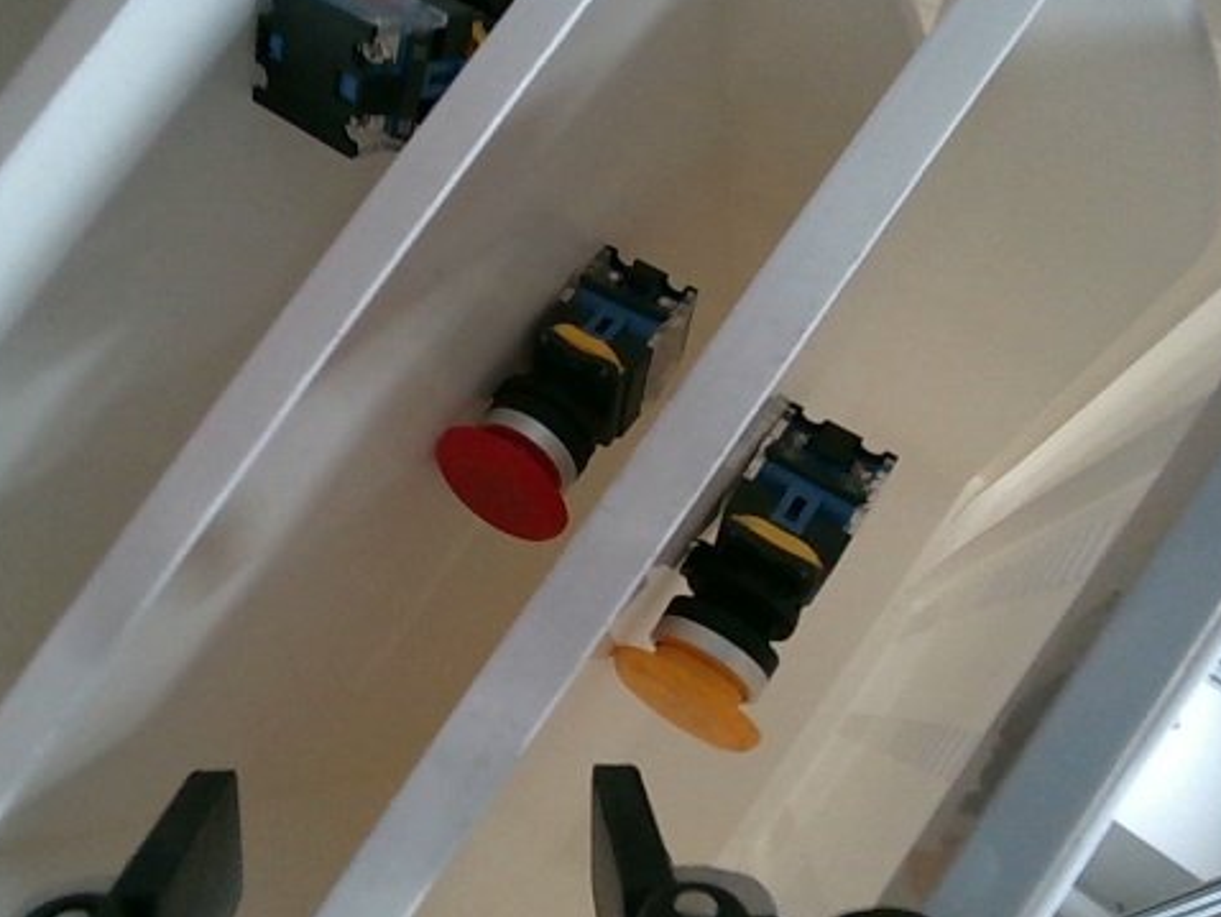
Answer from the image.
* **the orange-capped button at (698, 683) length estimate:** 0.038 meters
